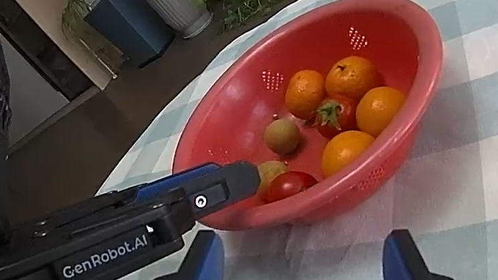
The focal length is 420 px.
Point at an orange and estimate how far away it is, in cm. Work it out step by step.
Pixel: (346, 146)
Edge pixels: (322, 163), (367, 133)
Span in the image = √((367 - 322)² + (163 - 133)²) = 54 px
Physical span ≈ 3.1 cm
Distance from the camera = focal length × physical span / span in the image = 420 × 3.1 / 54 = 24.1 cm
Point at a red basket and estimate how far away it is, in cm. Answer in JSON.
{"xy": [388, 30], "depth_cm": 27.6}
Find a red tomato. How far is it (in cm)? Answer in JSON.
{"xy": [335, 115], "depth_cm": 26.1}
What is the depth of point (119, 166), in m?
0.48
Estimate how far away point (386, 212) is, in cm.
22.8
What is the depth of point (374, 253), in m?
0.21
